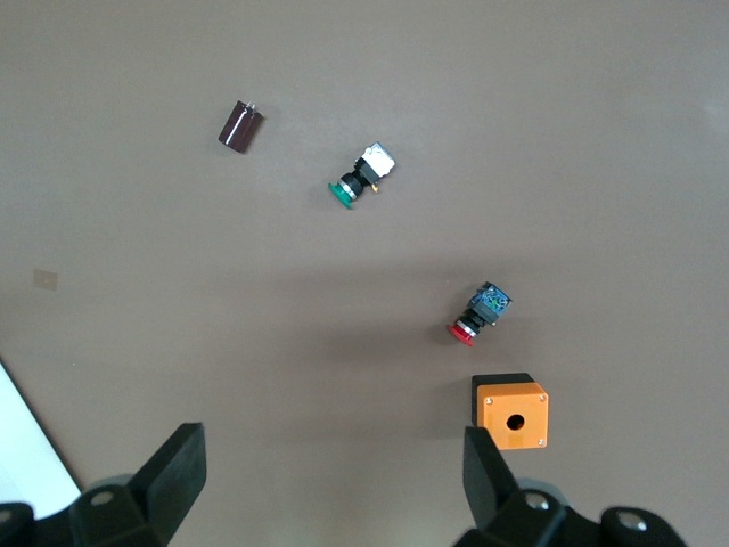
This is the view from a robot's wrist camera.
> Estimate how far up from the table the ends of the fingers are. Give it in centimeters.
39.4 centimeters
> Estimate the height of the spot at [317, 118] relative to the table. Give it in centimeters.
0.0 centimeters
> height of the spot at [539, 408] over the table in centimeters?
6.3 centimeters
